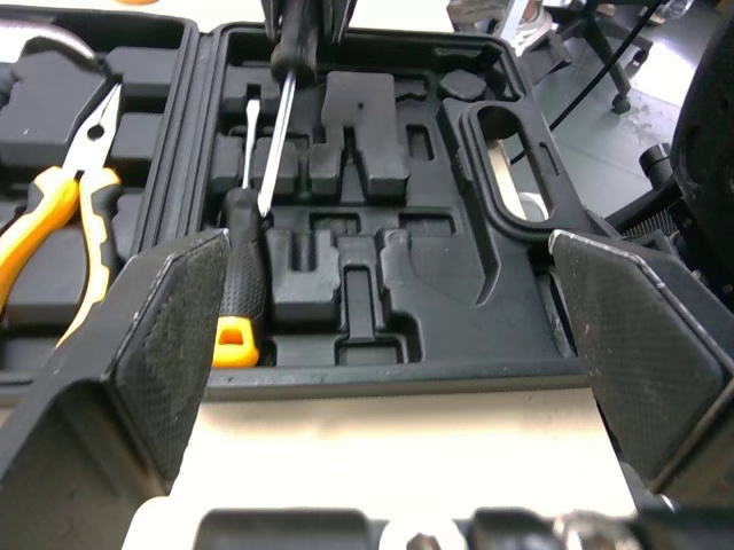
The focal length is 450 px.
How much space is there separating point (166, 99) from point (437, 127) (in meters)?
0.15

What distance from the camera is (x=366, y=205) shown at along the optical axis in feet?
0.77

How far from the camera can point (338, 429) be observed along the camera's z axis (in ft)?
0.59

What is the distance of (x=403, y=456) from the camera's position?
175mm

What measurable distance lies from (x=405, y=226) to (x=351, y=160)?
47 millimetres

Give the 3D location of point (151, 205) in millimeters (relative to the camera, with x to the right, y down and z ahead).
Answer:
(-94, -29, 198)

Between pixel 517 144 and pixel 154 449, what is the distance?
0.26 metres

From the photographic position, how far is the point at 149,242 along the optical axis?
0.617 feet

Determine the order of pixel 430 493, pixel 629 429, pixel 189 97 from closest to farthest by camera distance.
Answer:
pixel 629 429 < pixel 430 493 < pixel 189 97

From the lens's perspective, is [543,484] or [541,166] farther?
[541,166]

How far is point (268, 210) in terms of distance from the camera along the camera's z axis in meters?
0.21

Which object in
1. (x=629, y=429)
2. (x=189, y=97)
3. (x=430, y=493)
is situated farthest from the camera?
(x=189, y=97)

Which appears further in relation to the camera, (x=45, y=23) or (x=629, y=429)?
(x=45, y=23)

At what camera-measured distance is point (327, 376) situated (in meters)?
0.17

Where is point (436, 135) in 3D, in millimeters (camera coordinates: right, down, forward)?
(43, -82, 274)

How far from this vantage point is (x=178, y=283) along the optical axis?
7.1cm

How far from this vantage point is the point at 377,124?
25.5 centimetres

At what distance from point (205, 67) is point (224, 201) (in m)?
0.09

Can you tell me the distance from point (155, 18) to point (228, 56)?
4.7 centimetres

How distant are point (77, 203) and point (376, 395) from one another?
0.15 m

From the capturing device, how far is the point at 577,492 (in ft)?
0.56

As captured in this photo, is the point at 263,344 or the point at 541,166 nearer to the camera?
the point at 263,344

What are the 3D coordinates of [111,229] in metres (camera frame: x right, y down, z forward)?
(-0.110, -0.018, 0.194)
